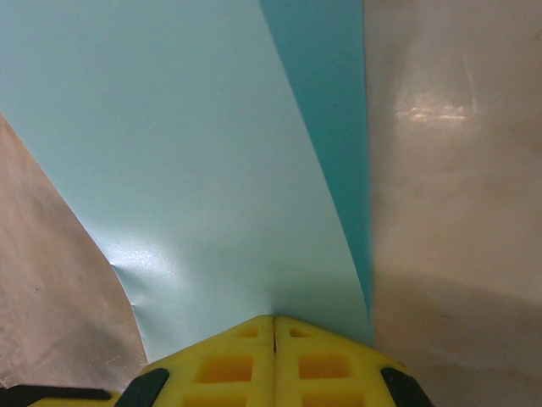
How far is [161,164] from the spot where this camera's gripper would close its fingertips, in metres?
0.058

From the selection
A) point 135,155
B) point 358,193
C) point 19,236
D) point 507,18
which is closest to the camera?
point 507,18

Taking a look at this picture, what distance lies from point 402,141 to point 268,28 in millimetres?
35

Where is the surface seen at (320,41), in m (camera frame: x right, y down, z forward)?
(0.009, -0.031, 0.062)

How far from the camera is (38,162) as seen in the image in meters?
0.148

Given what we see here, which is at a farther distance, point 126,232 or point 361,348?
point 126,232

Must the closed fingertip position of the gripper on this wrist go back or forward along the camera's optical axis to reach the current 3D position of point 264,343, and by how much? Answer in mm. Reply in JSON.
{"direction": "back", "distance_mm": 20}

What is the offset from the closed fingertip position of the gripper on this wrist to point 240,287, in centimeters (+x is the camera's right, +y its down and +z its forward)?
(-0.9, -1.3, 0.1)

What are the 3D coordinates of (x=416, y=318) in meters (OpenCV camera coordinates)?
(0.031, 0.023, 0.070)

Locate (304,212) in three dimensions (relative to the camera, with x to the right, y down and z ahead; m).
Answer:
(0.007, 0.001, 0.075)

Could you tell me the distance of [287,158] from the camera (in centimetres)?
7.3

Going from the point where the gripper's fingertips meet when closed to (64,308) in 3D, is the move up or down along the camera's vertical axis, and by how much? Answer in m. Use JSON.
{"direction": "down", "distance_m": 0.021}

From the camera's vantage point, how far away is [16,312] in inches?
9.56

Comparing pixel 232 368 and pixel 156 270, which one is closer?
pixel 232 368

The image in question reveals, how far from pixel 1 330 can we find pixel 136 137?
298 mm

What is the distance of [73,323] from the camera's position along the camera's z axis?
184mm

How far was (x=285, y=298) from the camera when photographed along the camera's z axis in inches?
3.40

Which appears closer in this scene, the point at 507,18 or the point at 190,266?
the point at 507,18

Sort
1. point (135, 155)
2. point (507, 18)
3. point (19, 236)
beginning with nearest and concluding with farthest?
point (507, 18)
point (135, 155)
point (19, 236)

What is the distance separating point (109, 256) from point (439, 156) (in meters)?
0.127

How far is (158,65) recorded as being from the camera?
86 millimetres

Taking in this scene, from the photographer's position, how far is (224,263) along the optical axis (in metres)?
0.095

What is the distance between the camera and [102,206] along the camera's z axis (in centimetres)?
12.5

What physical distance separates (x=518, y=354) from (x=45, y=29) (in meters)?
0.154

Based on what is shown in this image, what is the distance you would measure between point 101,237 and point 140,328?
0.136ft

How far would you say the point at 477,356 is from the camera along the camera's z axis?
0.065 meters

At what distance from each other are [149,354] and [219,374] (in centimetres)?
8.6
